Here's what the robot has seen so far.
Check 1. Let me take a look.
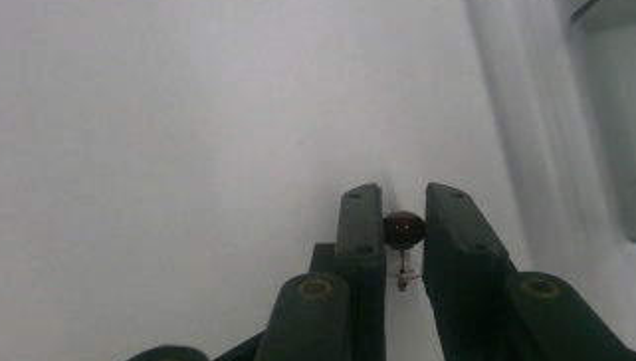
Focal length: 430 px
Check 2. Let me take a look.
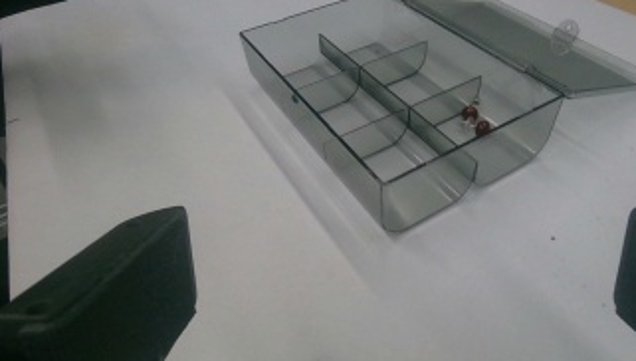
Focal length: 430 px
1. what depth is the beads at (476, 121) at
about 28.1 centimetres
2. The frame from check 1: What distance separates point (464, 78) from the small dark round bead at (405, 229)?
about 5.7 centimetres
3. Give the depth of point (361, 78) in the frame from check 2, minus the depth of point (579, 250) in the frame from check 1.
19.0 centimetres
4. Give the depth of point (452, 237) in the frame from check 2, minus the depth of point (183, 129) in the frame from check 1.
9.9 centimetres
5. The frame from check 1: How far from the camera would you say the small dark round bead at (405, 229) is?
about 8.8 centimetres
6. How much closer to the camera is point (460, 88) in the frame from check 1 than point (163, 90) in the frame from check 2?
23.2 centimetres
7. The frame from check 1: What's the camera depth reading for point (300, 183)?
about 12.2 centimetres
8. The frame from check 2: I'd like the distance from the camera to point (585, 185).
about 23.7 centimetres
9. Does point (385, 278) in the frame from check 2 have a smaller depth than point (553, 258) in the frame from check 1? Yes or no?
no
